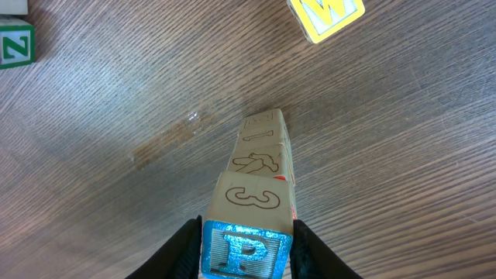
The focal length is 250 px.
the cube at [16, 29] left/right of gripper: left
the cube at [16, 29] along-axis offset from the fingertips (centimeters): 11.3
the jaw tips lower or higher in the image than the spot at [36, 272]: higher
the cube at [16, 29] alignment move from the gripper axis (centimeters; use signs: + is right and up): [-15.7, 6.8]
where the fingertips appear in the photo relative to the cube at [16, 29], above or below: below
